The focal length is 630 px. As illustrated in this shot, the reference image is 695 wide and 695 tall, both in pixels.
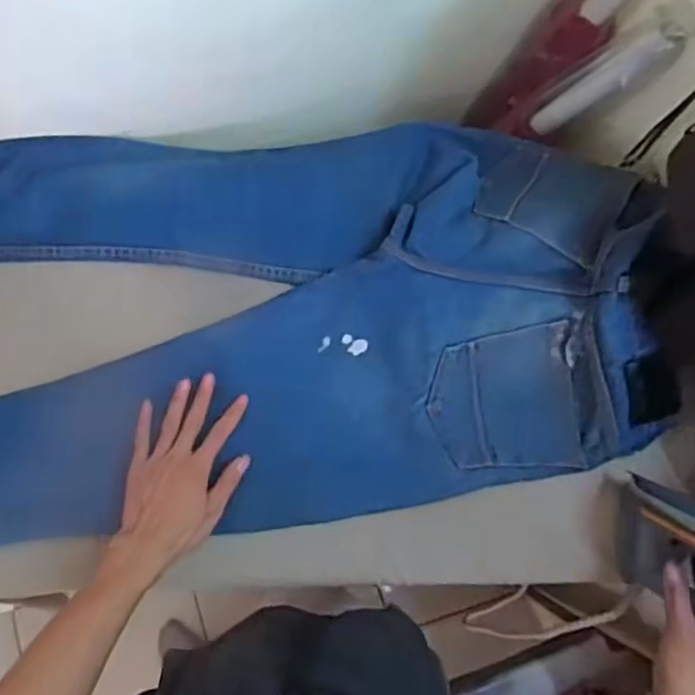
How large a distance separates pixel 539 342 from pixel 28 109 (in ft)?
2.08

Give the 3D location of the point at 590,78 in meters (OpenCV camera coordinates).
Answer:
(0.282, -0.326, 0.836)

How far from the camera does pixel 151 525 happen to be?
0.55 metres

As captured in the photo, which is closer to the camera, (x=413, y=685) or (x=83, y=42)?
(x=413, y=685)

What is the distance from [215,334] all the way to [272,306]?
2.83 inches

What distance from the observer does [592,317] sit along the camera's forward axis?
699 mm

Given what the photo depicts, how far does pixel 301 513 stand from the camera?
2.252 ft

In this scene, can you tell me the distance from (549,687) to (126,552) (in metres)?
0.78

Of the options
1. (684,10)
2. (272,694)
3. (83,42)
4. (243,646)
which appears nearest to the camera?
(272,694)

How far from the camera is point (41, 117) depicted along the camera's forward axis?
0.70m

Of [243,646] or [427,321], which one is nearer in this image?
[243,646]

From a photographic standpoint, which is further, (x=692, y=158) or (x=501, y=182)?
(x=501, y=182)

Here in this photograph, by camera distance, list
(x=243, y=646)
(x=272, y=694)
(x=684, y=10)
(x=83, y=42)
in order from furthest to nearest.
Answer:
(x=684, y=10)
(x=83, y=42)
(x=243, y=646)
(x=272, y=694)

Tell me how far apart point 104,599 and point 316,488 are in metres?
0.27

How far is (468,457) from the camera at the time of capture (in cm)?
69.8

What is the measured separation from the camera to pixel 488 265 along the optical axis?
0.71 metres

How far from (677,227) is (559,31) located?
0.36 m

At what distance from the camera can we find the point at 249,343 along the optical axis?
2.302 ft

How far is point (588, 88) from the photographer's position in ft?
2.75

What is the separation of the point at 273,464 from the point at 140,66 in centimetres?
48.9

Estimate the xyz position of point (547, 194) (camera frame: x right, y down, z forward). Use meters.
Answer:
(0.209, -0.167, 0.746)

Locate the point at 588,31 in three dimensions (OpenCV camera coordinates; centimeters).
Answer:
(27.4, -37.6, 81.9)

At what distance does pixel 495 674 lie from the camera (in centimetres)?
107.7
